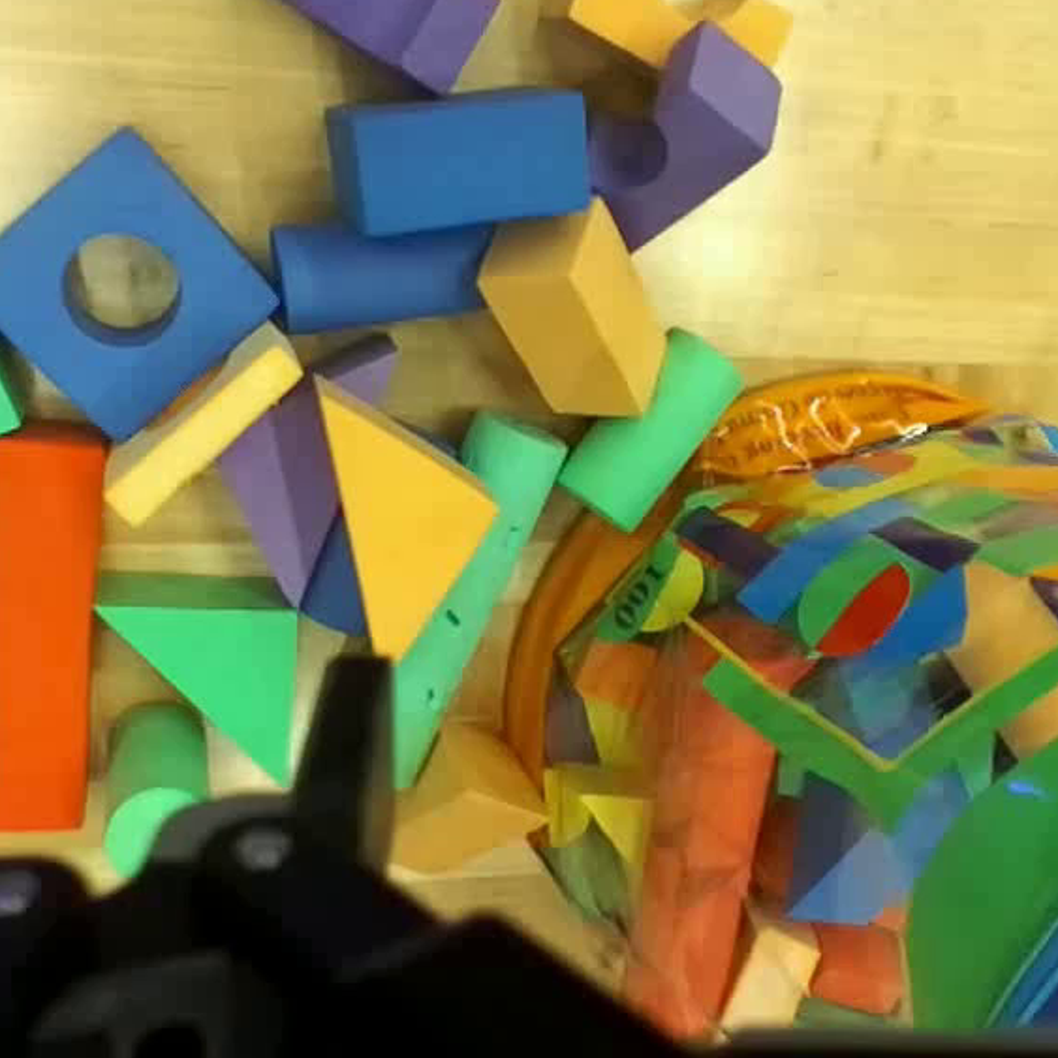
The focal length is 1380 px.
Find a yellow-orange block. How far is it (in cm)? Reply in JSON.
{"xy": [560, 277], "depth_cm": 45.5}
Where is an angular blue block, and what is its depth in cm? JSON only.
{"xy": [117, 371], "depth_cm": 46.5}
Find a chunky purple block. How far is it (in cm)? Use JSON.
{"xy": [668, 160], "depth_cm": 46.4}
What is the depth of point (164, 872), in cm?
11.7
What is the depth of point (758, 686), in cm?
42.5
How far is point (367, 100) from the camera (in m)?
0.488
